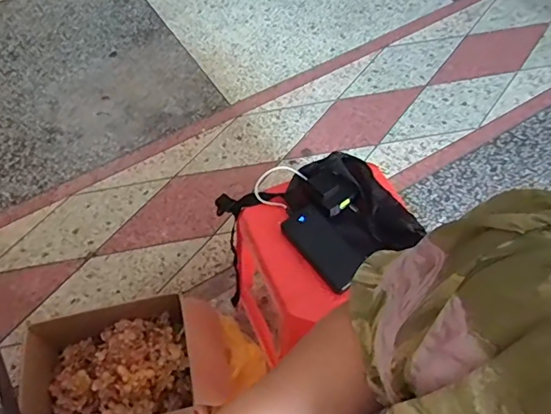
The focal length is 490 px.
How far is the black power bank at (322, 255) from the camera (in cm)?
82.8
